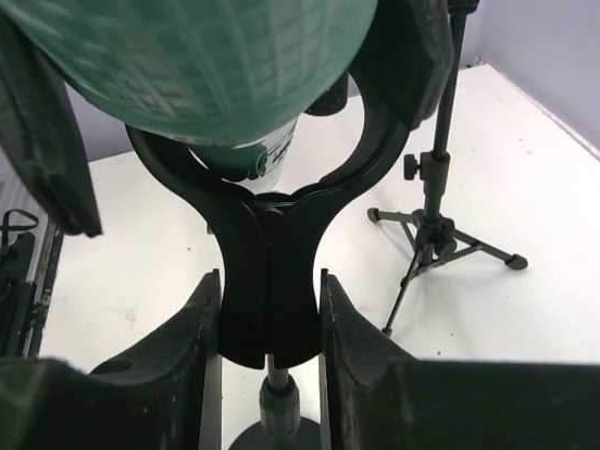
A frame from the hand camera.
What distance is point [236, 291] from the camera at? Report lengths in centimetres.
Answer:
11.2 centimetres
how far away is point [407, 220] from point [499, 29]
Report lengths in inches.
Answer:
17.9 inches
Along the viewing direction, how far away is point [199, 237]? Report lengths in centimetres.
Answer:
54.5 centimetres
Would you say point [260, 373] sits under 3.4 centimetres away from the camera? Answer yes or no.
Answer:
no
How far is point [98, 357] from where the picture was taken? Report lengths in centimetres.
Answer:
44.8 centimetres
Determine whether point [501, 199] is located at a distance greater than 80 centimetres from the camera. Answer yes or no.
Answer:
no
